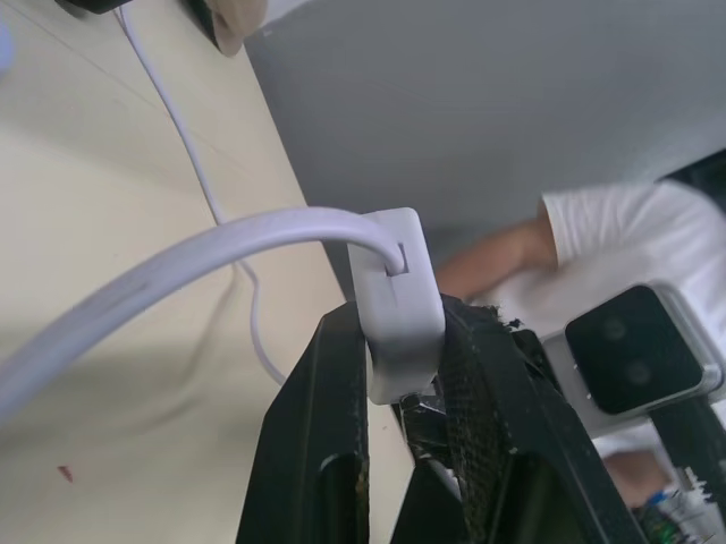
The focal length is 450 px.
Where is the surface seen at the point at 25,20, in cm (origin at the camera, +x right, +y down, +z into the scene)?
(-17.8, -13.4, 23.3)

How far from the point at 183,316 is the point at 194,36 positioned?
0.379 meters

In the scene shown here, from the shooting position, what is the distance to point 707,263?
67.3 centimetres

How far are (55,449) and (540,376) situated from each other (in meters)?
0.164

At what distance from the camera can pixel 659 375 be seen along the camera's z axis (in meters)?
0.157

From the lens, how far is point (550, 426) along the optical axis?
62 millimetres

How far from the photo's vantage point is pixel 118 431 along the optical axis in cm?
18.1

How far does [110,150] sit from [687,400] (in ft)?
0.998

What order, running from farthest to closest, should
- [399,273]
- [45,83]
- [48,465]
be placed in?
1. [45,83]
2. [48,465]
3. [399,273]

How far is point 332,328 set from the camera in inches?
3.14

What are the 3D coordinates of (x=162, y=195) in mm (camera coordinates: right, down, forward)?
(-131, -52, 292)

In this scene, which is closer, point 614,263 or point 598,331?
point 598,331

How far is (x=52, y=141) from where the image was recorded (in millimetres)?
217

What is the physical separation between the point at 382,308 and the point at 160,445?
0.551ft

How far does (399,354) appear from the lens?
0.085 meters

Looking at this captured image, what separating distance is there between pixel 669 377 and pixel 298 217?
0.154 m

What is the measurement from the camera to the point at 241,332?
313 mm

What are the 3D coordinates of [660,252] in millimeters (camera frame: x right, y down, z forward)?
(459, -34, 681)

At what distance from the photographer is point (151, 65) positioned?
33.9 cm

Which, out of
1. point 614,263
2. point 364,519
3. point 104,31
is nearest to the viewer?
point 364,519

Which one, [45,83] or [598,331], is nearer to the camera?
[598,331]

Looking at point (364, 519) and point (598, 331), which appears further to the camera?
point (598, 331)

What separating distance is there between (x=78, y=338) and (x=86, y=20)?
1.048 ft
